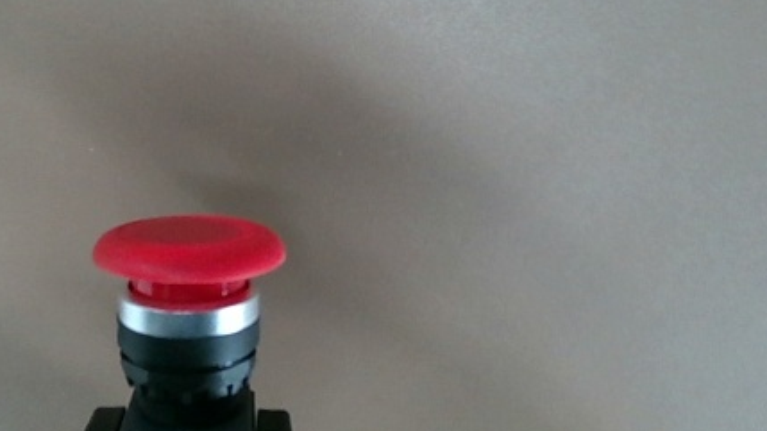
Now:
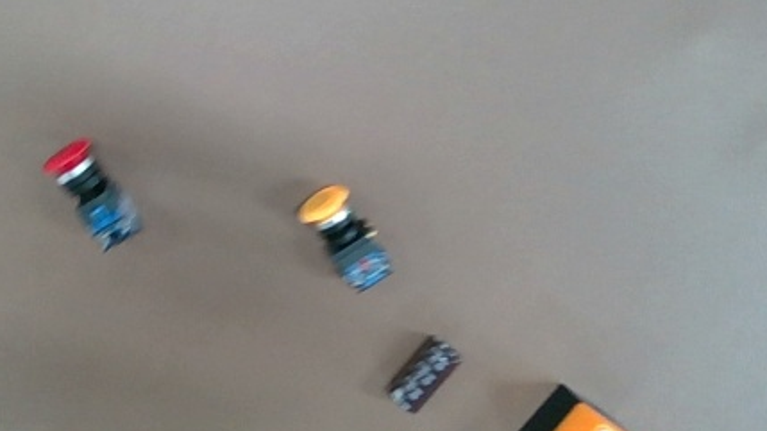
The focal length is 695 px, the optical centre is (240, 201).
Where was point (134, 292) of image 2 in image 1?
out of view
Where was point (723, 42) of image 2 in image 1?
out of view
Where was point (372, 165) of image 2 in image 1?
out of view
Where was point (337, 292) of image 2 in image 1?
out of view
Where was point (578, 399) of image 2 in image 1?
out of view
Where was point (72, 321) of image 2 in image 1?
out of view
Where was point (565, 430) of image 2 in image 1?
out of view
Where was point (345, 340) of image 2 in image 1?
out of view
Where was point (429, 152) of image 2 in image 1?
out of view
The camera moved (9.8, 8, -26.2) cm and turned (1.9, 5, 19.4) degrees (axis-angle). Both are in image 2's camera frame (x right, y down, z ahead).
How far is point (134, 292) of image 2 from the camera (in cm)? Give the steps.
Same point in image 1: out of view, so can't triangulate
Depth by eye: about 55.7 cm
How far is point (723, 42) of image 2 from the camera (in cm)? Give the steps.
Same point in image 1: out of view, so can't triangulate
Depth by eye: about 53.3 cm
